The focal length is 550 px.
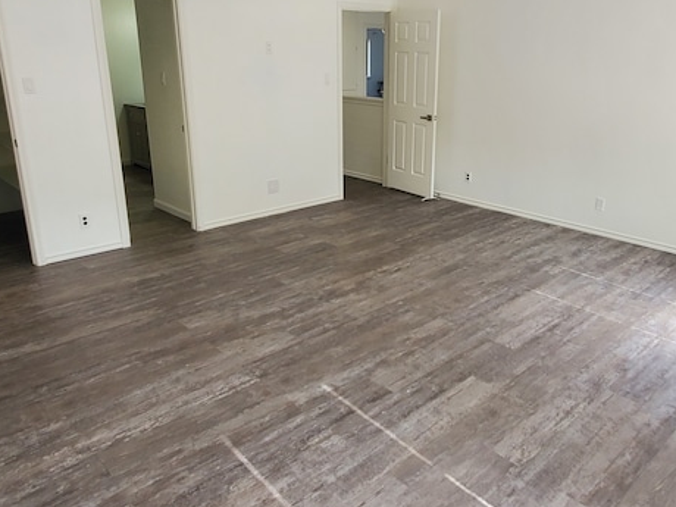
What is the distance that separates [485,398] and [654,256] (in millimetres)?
2698

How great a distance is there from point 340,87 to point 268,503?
4614mm

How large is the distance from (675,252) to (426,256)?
2135 millimetres

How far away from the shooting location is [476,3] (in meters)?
5.26

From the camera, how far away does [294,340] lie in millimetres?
3263

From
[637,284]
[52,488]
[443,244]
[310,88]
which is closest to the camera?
[52,488]

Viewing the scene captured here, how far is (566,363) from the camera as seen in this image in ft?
9.59

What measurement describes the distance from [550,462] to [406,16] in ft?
16.2

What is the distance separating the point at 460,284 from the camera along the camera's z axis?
393 centimetres

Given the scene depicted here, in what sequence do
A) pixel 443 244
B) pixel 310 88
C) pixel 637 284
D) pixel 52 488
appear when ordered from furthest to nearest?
pixel 310 88
pixel 443 244
pixel 637 284
pixel 52 488

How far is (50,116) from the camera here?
13.8ft

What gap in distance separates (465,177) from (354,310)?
2942 mm

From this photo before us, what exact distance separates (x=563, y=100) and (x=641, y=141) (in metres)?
0.81

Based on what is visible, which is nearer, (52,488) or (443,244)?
(52,488)

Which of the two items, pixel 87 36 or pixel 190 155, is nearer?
pixel 87 36

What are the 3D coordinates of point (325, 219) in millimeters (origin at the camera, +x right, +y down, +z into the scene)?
(-117, -347, 5523)

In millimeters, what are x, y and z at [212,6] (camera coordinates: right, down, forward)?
(-1085, -2149, 4723)

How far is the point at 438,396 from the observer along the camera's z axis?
2.70 meters

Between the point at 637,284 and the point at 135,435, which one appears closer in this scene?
the point at 135,435

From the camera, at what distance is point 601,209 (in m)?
4.85

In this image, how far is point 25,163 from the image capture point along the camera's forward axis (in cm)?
419

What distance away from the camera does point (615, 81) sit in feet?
14.7

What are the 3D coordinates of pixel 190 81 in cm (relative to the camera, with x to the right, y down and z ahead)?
(-128, -150, 479)
